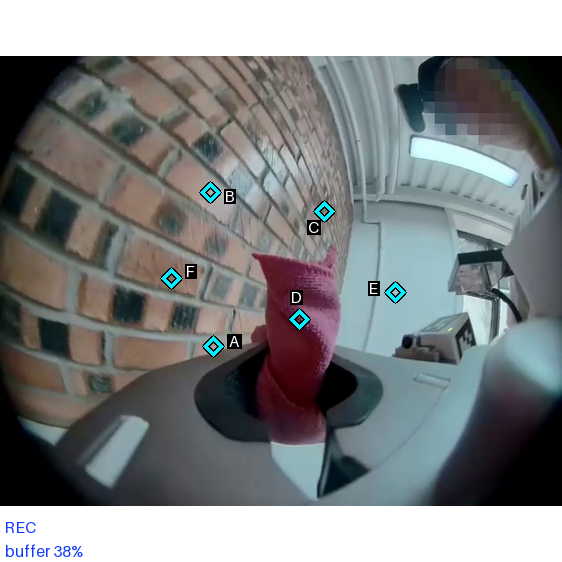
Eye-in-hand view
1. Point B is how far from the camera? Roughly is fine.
That's 16 centimetres.
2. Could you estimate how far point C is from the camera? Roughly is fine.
It's roughly 57 centimetres from the lens.
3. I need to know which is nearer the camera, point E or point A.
It's point A.
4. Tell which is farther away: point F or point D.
My answer is point F.
